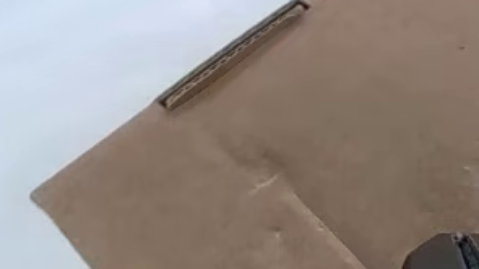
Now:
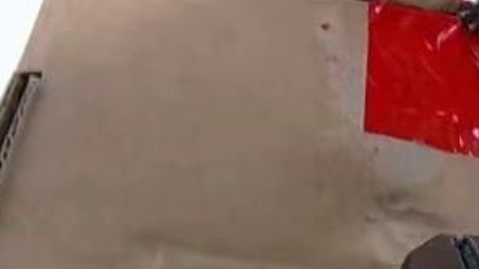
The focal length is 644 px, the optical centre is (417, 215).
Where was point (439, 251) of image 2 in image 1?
on the gripper
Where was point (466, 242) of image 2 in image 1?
on the gripper
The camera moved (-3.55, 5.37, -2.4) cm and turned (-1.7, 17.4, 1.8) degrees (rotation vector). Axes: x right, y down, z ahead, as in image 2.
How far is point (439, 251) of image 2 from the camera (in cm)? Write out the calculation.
Same point in image 1: it moves with the camera, so can't triangulate
Depth by eye ~ 7.9 cm
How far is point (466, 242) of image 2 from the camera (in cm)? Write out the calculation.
Same point in image 1: it moves with the camera, so can't triangulate
Depth by eye ~ 8.4 cm
